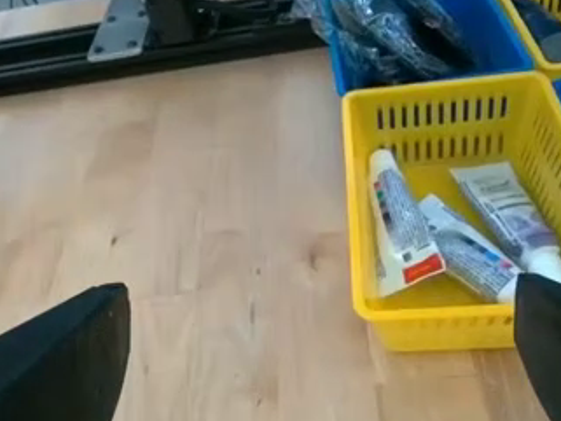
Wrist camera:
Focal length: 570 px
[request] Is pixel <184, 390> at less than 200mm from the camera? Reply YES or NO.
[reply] NO
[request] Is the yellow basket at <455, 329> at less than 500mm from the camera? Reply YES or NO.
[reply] YES
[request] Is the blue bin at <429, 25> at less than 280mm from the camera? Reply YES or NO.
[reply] NO
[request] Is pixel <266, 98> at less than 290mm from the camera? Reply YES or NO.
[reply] NO
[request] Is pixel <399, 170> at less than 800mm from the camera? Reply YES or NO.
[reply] YES
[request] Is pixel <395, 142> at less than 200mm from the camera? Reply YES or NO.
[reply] NO
